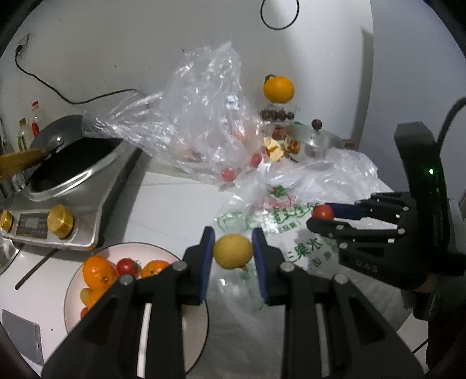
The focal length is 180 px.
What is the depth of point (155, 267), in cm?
15.6
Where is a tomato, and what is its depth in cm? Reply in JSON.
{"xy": [127, 266], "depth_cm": 16.6}
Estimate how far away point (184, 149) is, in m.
0.338
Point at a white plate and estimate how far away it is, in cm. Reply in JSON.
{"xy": [194, 333], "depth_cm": 12.2}
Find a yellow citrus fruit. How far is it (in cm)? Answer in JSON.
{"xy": [233, 251], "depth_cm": 10.4}
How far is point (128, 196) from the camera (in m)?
0.312
